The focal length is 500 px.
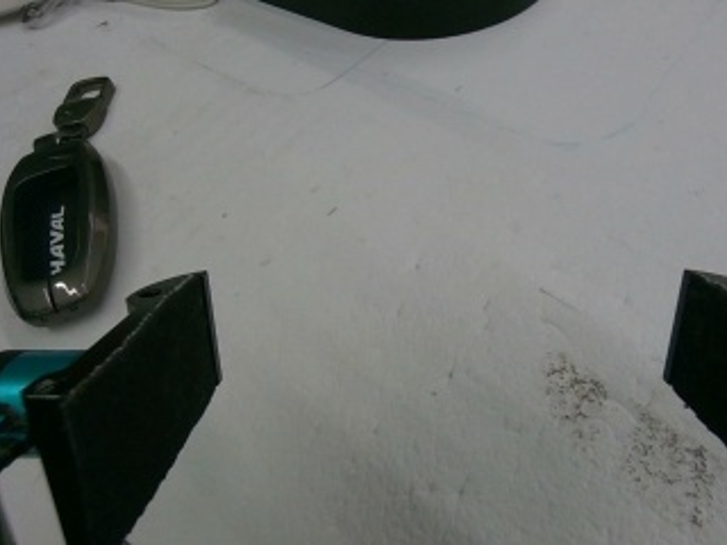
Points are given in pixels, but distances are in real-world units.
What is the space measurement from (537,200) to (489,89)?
0.07 metres

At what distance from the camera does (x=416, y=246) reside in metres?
0.18

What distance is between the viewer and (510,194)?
186mm

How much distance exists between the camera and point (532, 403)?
141 mm

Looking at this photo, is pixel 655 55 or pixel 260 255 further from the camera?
pixel 655 55

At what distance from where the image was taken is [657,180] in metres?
0.18

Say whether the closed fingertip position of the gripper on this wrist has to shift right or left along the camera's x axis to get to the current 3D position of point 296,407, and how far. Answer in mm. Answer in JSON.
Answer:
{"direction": "left", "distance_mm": 35}

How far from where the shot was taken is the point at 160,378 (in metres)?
0.08

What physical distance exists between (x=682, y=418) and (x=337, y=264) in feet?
0.39

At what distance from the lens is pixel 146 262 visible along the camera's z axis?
193 mm

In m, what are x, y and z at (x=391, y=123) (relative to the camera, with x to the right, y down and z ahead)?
(0.013, -0.066, 0.218)

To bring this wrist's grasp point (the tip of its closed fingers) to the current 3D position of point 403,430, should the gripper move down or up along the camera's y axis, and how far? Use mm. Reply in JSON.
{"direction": "down", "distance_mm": 39}

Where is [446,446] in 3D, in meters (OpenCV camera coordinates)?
(0.024, 0.049, 0.138)

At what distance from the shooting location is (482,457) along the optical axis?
0.14 m

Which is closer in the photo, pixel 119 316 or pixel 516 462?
pixel 516 462

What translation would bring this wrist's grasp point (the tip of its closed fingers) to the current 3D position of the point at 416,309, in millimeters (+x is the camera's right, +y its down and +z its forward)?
(3, 6, 52)

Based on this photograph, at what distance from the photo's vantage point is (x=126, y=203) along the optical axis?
0.697ft

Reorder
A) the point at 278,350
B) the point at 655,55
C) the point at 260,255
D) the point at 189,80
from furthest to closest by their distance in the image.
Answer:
the point at 189,80 > the point at 655,55 > the point at 260,255 > the point at 278,350

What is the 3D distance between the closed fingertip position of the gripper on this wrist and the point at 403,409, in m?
0.05

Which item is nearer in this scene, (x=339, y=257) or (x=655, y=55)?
(x=339, y=257)

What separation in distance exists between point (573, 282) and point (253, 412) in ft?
0.36

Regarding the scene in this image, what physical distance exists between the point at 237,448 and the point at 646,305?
13.4 centimetres

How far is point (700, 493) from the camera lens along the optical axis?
0.401ft

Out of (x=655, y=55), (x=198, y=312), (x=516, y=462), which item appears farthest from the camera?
(x=655, y=55)

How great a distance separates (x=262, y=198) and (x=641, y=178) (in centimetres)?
14.8

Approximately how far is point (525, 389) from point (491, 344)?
0.057 feet

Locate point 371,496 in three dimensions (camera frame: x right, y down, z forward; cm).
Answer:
(0.2, 6.1, 13.4)
